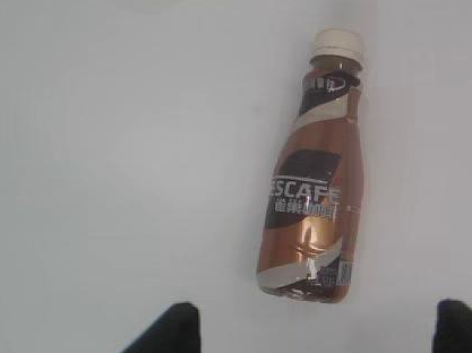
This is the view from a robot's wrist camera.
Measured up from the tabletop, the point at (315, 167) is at 56 mm.
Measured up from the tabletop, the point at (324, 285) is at 56 mm.
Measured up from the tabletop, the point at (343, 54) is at 42 mm.
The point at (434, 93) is 0 mm above the tabletop.
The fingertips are 250 mm off the tabletop.
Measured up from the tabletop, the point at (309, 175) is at 56 mm.
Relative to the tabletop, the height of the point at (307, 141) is 49 mm.
